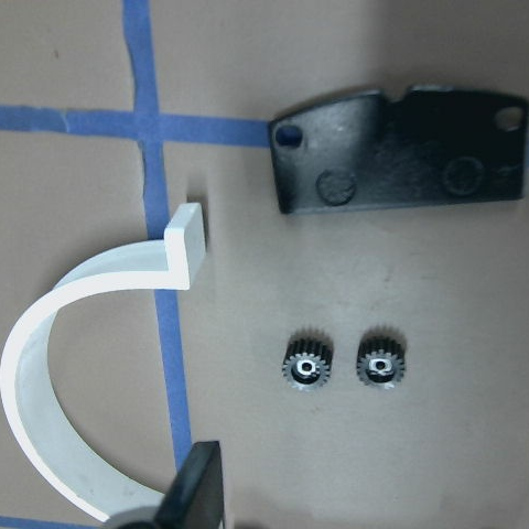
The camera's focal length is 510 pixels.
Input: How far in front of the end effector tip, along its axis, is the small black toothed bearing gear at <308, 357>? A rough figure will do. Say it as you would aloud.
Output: six centimetres
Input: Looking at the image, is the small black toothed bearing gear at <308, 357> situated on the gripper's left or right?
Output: left
